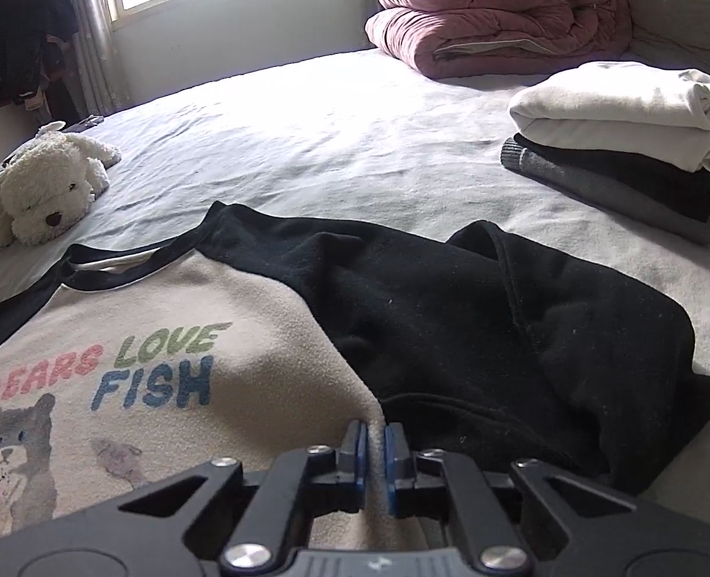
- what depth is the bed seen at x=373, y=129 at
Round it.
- approx. 51 centimetres
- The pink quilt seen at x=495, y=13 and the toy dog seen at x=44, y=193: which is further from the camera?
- the pink quilt
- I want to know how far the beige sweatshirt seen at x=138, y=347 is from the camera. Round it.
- approx. 23 centimetres
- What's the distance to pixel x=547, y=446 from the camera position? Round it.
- approx. 13 centimetres
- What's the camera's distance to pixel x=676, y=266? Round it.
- approx. 23 centimetres
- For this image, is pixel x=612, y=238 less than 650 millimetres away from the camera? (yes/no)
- yes
